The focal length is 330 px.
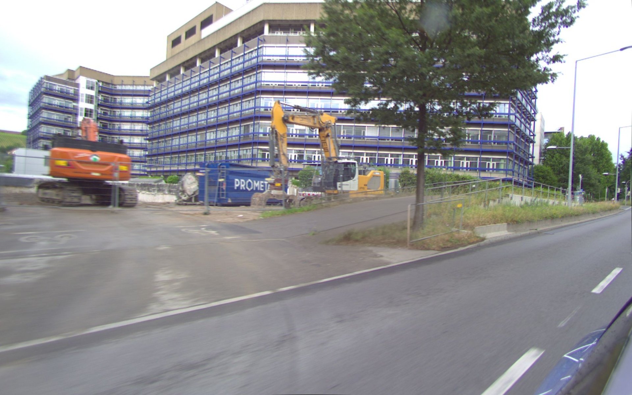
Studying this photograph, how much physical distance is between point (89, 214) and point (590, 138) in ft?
335

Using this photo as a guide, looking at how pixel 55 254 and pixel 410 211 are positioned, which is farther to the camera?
pixel 410 211

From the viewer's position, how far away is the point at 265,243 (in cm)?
852

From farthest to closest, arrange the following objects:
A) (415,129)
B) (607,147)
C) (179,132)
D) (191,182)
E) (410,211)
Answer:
1. (607,147)
2. (179,132)
3. (191,182)
4. (415,129)
5. (410,211)

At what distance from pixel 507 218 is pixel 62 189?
1926 cm

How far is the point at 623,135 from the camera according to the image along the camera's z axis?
45969mm

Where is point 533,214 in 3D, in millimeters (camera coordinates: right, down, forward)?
(10334, 906, 15216)

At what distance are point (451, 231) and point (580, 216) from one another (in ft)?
57.2

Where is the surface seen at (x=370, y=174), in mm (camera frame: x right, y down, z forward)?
(3623, -1147, 20257)

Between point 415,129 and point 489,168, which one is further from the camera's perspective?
point 489,168

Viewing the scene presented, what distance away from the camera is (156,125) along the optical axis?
7742 centimetres

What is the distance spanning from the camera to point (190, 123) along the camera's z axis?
213 ft

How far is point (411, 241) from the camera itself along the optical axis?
30.6ft

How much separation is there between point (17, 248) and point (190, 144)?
2456 inches

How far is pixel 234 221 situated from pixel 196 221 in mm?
1427

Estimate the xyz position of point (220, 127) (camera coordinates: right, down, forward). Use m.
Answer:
(-15.96, -11.13, 57.16)

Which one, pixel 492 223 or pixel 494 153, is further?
pixel 494 153

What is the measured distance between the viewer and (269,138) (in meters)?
17.3

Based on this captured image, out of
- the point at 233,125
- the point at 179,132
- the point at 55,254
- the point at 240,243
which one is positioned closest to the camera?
the point at 55,254

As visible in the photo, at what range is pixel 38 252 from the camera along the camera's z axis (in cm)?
606

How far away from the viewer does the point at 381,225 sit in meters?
10.8

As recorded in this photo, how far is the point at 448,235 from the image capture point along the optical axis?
1010 cm

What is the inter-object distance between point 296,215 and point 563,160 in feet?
295
